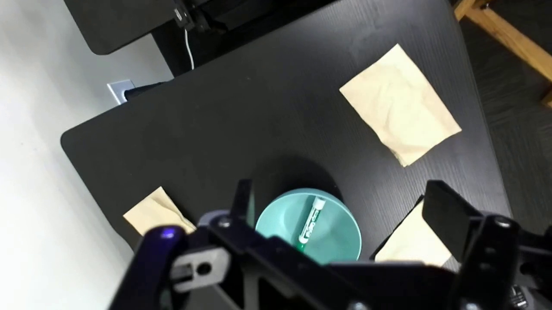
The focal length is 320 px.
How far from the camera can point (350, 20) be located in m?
0.47

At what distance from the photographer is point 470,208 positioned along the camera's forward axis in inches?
5.00

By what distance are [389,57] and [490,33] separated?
1.18 m

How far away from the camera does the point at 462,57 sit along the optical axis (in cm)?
47.5

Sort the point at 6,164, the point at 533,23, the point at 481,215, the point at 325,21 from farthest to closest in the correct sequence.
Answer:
the point at 533,23, the point at 6,164, the point at 325,21, the point at 481,215

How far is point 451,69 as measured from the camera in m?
0.48

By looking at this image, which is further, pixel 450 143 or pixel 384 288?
pixel 450 143

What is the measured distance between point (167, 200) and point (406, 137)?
437 mm

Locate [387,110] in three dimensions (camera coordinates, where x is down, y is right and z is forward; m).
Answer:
(-0.074, 0.174, 0.506)

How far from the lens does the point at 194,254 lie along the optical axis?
4.32 inches

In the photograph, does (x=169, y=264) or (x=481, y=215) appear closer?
(x=169, y=264)

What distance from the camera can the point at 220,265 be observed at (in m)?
0.12

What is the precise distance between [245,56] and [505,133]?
1455 millimetres

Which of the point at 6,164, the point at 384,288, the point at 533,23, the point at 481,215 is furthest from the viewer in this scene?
the point at 533,23

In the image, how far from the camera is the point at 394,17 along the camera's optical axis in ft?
1.52

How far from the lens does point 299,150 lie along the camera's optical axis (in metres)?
0.54

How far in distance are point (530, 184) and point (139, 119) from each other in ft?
5.71

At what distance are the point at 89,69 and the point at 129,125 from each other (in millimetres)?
419

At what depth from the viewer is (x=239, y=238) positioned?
0.346 ft

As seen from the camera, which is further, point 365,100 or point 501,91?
point 501,91

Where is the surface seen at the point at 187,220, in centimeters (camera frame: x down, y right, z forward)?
(12.2, -17.4, 60.1)

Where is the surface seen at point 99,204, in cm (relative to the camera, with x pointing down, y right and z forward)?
(9.4, -35.1, 62.2)

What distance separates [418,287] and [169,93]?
51.8 centimetres
